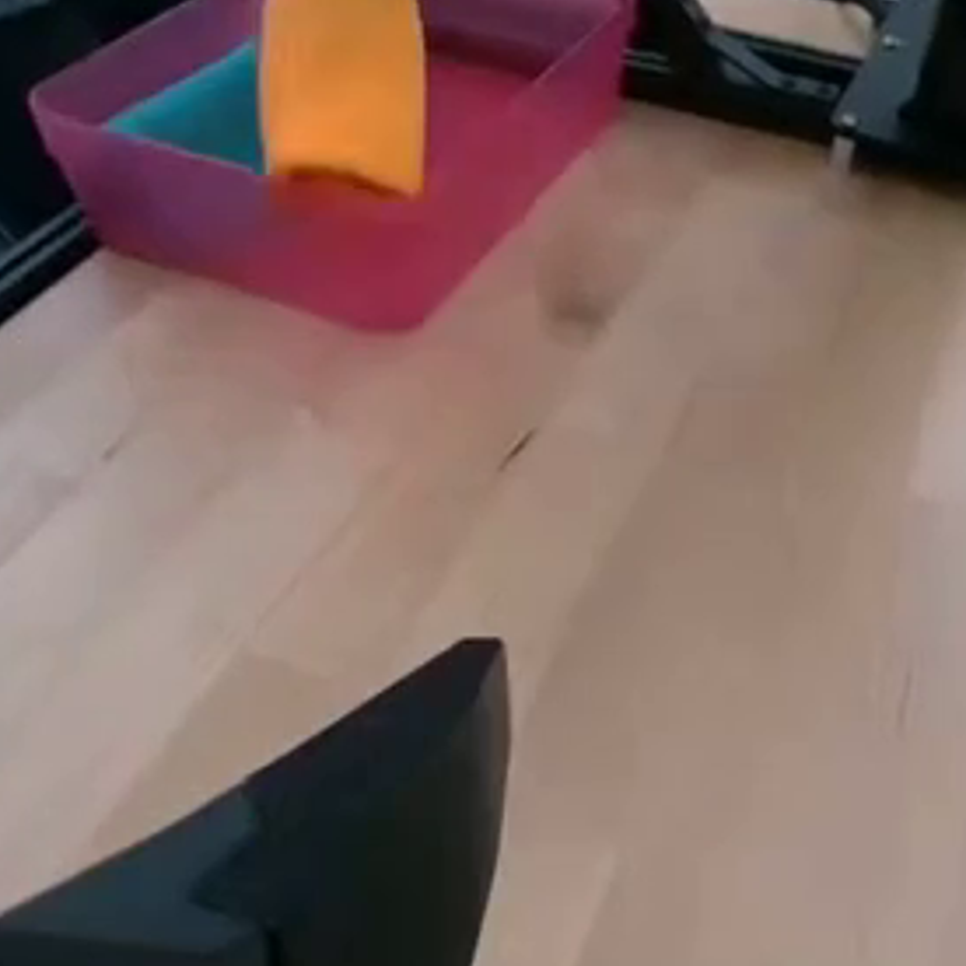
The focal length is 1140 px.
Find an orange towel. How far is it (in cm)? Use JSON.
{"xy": [341, 19], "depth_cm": 43.6}
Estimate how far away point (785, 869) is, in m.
0.338
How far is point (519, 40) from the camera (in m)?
0.633
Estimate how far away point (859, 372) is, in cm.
50.4
